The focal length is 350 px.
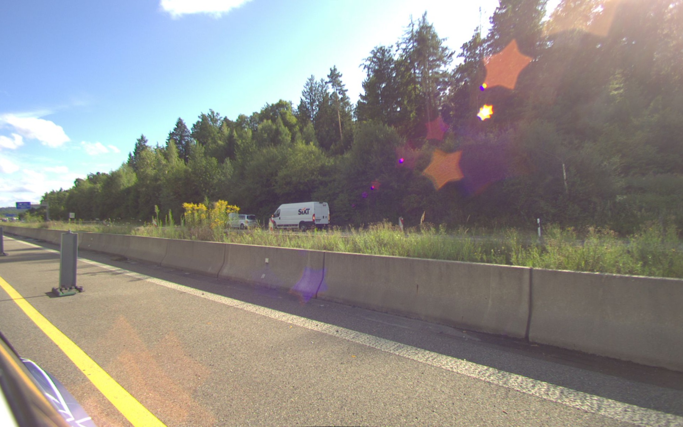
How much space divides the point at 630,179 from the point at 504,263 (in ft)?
86.0

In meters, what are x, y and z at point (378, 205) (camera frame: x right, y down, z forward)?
(4.05, -0.61, 33.71)

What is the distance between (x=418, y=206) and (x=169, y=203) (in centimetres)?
4423

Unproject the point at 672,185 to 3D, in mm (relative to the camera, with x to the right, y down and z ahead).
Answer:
(21193, -1608, 22344)

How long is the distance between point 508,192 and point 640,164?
11352mm

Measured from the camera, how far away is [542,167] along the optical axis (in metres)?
24.7

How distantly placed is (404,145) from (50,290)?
28.8m

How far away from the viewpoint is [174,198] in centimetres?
5732

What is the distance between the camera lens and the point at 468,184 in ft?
91.5

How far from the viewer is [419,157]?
104 ft

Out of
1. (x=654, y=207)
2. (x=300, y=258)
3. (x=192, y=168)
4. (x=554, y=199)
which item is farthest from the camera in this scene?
(x=192, y=168)

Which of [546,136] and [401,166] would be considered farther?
[401,166]

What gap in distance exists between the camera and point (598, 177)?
74.7 ft

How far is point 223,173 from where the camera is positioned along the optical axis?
54492mm

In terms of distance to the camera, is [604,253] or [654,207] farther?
[654,207]

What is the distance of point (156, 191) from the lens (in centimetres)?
6525

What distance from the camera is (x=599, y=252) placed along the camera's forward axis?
4.25 metres

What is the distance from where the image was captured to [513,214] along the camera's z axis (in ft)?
81.7

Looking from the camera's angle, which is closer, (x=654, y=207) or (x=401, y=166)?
(x=654, y=207)

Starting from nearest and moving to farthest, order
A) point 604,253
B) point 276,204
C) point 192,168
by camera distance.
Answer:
point 604,253, point 276,204, point 192,168

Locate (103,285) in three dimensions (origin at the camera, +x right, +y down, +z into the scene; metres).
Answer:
(-5.36, 1.63, 8.17)

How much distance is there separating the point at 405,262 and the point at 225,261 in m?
5.13

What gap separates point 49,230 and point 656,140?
154 ft
